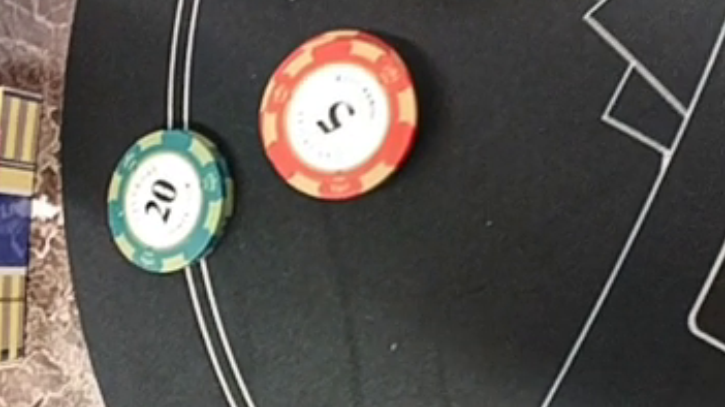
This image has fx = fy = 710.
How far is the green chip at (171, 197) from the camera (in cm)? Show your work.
Physical span: about 4.0 cm
Edge pixels: (171, 131), (171, 273)
Span in the image = 273 - 131 = 142 px
Distance = focal length * physical span / span in the image = 710 * 4.0 / 142 = 20.0 cm
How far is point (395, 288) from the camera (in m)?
0.17
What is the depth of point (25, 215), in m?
0.22
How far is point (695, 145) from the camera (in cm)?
15.0
